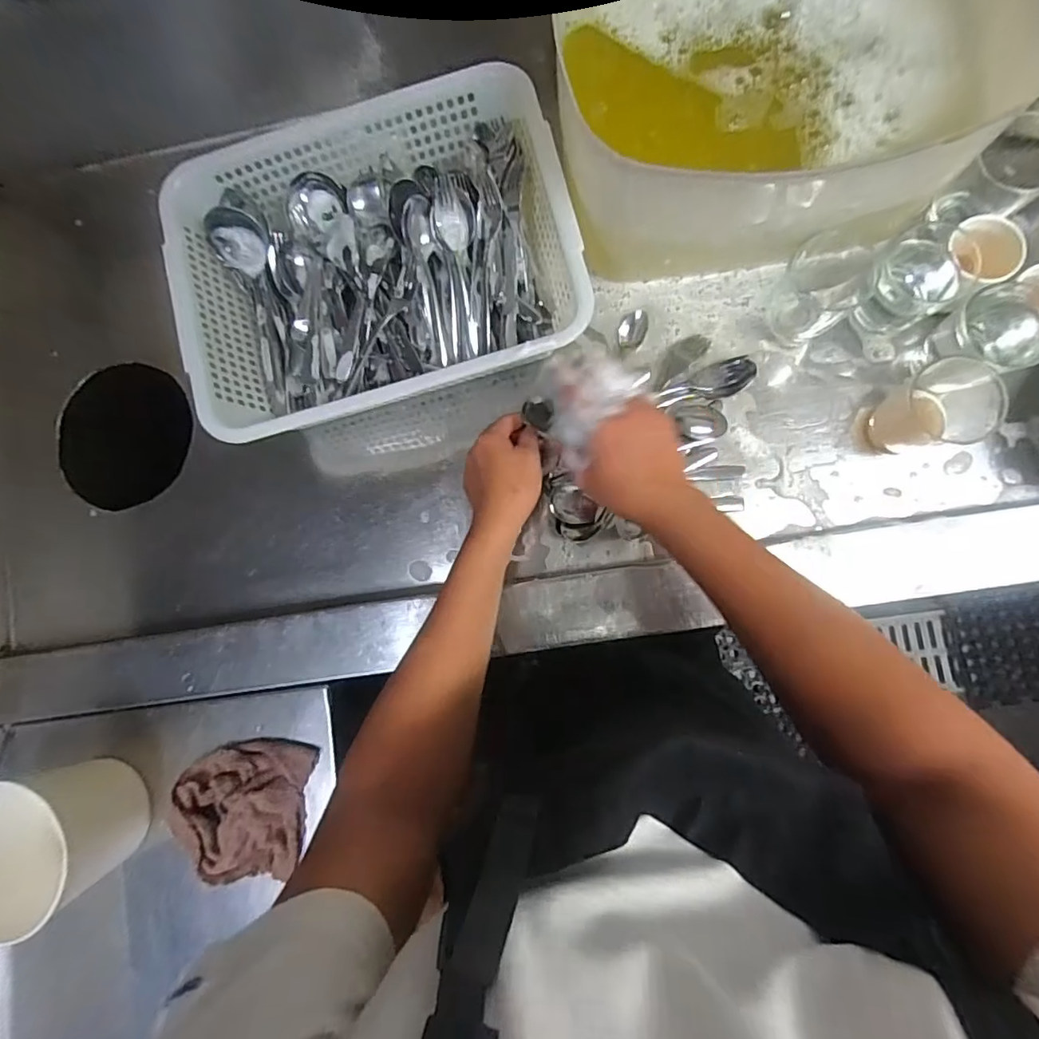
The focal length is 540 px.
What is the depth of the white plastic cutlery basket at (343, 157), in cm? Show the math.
Opposite edges: (171, 307), (568, 190)
Actual size ≈ 42.4 cm
Apparent size = √((568 - 171)² + (307 - 190)²) = 414 px
Distance = focal length × actual size / apparent size = 540 × 42.4 / 414 = 55.3 cm
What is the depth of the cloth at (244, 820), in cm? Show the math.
Opposite edges: (168, 813), (306, 813)
Actual size ≈ 14.1 cm
Apparent size = 306 - 168 = 138 px
Distance = focal length × actual size / apparent size = 540 × 14.1 / 138 = 55.2 cm
